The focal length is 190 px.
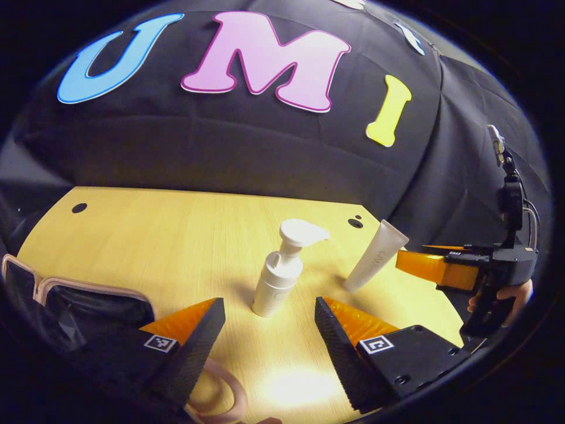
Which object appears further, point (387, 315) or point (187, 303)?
point (387, 315)

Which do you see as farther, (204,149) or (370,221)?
(370,221)

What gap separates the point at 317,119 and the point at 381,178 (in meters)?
0.383

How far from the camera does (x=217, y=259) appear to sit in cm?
32.6

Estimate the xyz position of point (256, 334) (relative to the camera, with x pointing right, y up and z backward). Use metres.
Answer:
(-0.036, -0.202, -0.220)

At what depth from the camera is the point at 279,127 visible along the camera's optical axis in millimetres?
409

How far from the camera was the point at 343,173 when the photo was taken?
574 mm

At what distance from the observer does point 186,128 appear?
0.341m

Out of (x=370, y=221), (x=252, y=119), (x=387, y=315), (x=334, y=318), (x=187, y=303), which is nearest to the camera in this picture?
(x=334, y=318)

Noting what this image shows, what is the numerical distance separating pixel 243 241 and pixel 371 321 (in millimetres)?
325

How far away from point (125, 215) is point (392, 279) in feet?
2.201

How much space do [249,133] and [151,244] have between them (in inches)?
13.47

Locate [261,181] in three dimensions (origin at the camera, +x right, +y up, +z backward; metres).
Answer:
(-0.058, 0.096, -0.512)

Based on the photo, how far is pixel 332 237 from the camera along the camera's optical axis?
0.481 meters

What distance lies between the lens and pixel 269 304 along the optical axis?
22.9cm

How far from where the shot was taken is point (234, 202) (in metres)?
0.495

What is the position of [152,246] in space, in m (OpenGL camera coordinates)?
(-0.248, -0.074, -0.298)

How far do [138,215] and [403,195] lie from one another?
39.00 inches

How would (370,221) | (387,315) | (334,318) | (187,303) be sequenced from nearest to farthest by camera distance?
(334,318)
(187,303)
(387,315)
(370,221)

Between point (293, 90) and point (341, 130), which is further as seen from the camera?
point (341, 130)

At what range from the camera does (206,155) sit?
16.08 inches

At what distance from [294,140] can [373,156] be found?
0.291 m

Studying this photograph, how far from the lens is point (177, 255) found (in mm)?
303
